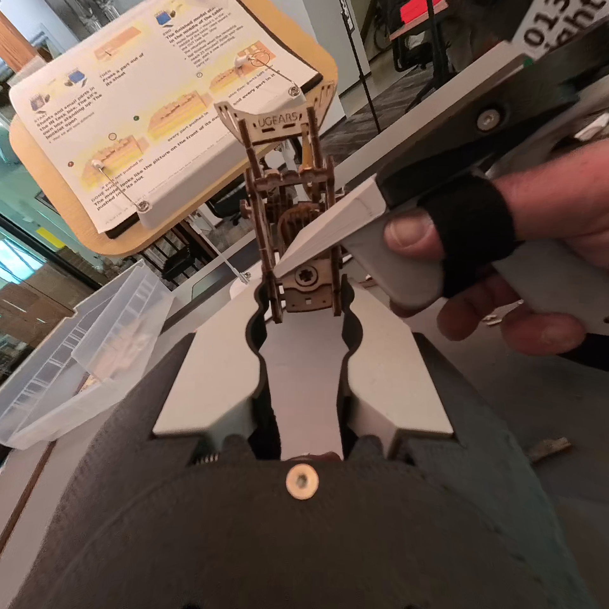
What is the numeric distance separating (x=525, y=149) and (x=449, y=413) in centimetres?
10.0

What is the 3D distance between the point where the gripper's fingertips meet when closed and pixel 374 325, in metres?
0.066

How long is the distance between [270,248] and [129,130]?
28.0cm

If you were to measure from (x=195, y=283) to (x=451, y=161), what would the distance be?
575 mm

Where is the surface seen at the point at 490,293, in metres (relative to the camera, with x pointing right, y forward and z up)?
(0.097, 0.133, 0.006)

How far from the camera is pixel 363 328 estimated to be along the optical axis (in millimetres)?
94

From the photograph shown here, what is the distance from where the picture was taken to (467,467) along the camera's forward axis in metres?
0.055

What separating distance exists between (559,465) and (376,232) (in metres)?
0.142

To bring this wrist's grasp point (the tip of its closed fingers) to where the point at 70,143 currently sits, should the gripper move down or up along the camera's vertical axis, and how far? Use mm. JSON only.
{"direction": "up", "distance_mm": 161}

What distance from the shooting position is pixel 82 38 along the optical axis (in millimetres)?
2947

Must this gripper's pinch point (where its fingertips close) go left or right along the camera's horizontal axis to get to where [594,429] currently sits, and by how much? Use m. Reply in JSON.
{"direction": "right", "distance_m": 0.141}

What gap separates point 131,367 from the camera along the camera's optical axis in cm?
39.9

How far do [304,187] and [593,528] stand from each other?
0.640ft

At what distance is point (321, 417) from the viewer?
0.203m

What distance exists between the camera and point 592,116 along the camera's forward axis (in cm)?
9.2

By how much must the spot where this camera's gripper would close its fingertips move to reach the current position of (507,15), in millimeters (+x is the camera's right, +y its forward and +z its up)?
(92, -36, 116)

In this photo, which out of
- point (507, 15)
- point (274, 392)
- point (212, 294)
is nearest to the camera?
point (507, 15)

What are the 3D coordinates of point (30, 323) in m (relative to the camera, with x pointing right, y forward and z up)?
(-2.688, 2.505, -0.182)

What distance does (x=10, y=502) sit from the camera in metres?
0.356

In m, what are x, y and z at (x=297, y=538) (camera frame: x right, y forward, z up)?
(-0.001, 0.042, -0.039)

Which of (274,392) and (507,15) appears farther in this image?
(274,392)

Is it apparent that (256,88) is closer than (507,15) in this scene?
No

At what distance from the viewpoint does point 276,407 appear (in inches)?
9.15

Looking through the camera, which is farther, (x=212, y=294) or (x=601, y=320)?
(x=212, y=294)

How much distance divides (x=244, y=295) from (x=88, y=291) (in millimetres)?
3884

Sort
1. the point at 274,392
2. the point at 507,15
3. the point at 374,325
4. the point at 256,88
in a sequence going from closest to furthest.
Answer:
the point at 374,325 < the point at 507,15 < the point at 274,392 < the point at 256,88

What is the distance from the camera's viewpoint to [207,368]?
0.078m
